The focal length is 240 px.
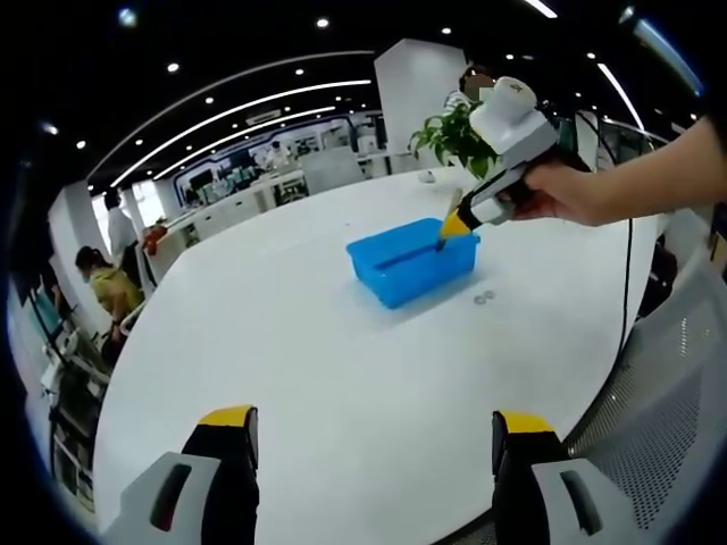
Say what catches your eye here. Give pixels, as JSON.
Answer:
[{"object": "blue container", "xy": [415, 260]}]

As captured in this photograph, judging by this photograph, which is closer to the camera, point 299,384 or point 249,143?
point 299,384

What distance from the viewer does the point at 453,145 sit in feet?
1.963

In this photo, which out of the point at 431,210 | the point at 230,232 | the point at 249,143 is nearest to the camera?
the point at 431,210

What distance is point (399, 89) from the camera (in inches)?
95.33

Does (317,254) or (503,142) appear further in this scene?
(317,254)

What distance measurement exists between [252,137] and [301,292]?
5399 millimetres

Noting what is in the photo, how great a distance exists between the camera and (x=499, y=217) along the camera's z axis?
0.207m

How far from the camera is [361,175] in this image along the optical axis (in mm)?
1717

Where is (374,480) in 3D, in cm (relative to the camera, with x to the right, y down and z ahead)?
(-0.2, 14.5, 14.5)

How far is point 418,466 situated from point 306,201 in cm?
100.8

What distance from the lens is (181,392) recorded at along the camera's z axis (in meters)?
0.229

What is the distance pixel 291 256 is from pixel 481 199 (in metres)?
0.406

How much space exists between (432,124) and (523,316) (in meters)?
0.734

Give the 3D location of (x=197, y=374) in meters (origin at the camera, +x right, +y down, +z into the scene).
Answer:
(-0.254, 0.112, 0.255)

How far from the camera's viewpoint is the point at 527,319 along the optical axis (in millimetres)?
248

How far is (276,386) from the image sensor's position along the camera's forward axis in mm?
232

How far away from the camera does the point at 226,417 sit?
0.080 m
